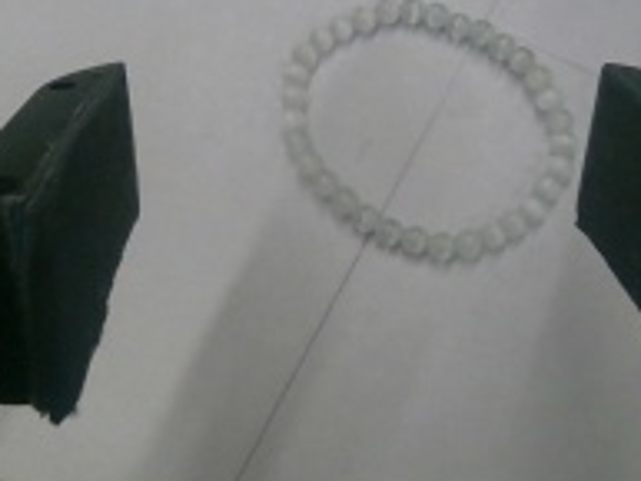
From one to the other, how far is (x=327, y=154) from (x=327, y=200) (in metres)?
0.01

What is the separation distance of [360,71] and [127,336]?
7.8 cm

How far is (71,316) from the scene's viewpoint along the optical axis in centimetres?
8.7

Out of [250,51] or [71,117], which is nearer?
[71,117]

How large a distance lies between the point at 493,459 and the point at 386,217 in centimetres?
5.2

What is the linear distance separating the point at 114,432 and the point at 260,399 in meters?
0.03

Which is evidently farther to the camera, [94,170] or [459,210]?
[459,210]

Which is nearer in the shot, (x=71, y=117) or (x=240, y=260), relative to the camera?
(x=71, y=117)

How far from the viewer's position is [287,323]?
0.15 m

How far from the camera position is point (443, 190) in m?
0.16

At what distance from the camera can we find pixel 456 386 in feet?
0.48

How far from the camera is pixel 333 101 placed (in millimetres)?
163

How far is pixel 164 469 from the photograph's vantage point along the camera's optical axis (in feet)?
0.47

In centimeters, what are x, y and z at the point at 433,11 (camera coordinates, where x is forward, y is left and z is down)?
(16.8, -2.7, -5.4)

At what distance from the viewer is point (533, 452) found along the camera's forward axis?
5.66 inches

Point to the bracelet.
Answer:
[430,131]

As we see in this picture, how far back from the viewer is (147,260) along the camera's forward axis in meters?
0.15

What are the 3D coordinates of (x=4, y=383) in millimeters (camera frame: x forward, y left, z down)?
(81, 35, 16)
